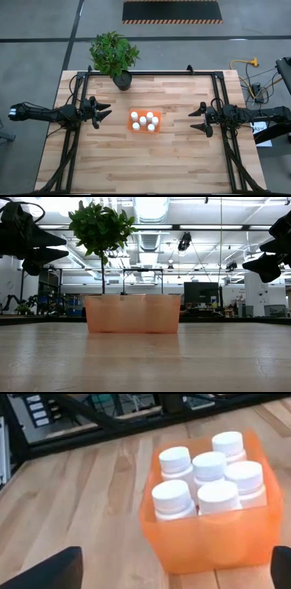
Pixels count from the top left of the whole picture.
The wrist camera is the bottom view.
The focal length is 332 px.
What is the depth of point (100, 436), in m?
0.73
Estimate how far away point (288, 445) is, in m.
0.50
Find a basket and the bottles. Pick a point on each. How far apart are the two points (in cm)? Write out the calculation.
Basket: at (214, 531), depth ~ 28.0 cm
Bottles: at (209, 474), depth ~ 31.3 cm
Offset across the image ~ 5.2 cm
Depth offset = 31.3 - 28.0 = 3.3 cm
Distance = sqrt(offset across the image**2 + depth offset**2) = sqrt(5.2**2 + 3.3**2) = 6.2 cm
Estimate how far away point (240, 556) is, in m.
0.30
